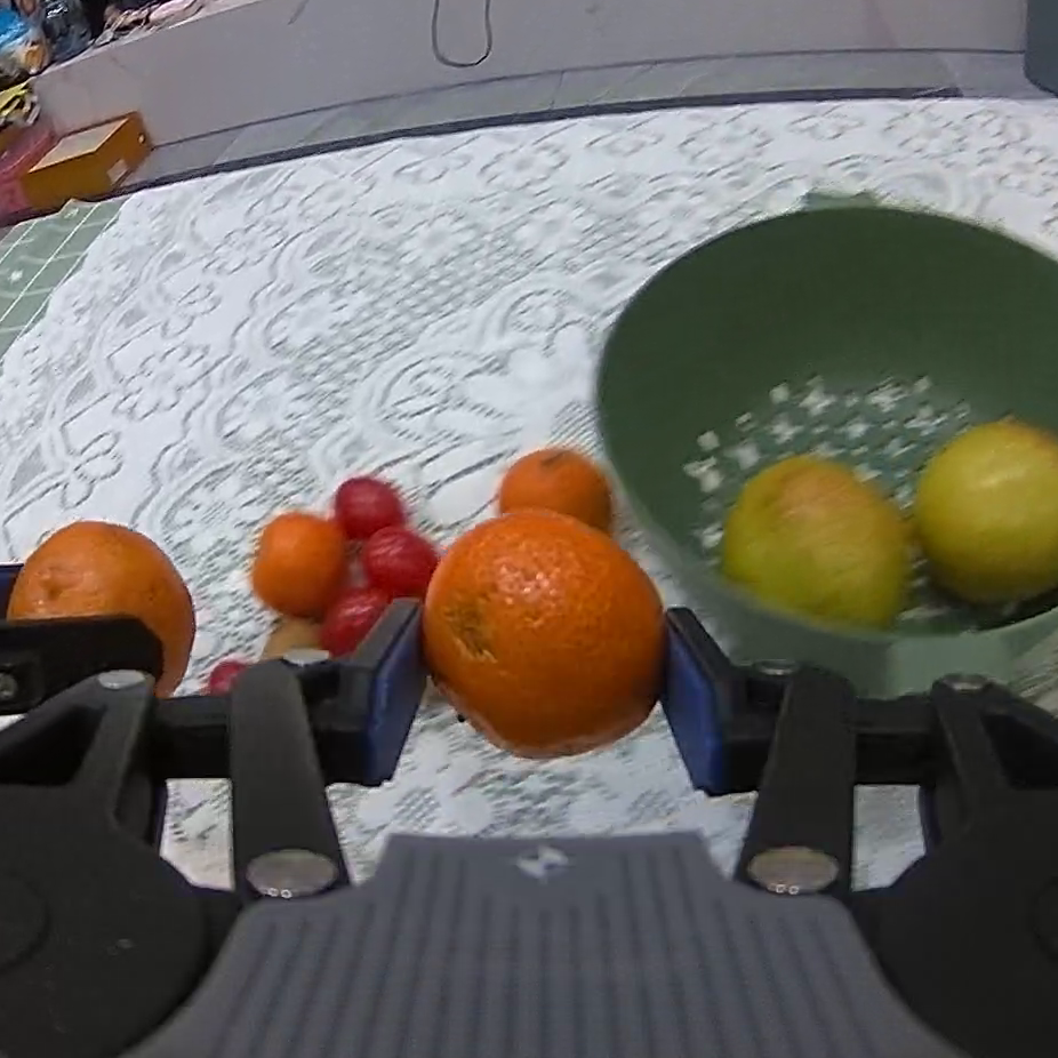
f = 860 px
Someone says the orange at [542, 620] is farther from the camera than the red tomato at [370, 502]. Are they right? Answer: no
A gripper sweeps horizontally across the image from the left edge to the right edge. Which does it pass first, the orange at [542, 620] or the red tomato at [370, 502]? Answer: the red tomato
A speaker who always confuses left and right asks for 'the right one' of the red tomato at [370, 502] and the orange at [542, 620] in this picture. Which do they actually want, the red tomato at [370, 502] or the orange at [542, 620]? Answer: the red tomato
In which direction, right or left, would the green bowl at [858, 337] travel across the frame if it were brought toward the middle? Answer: left
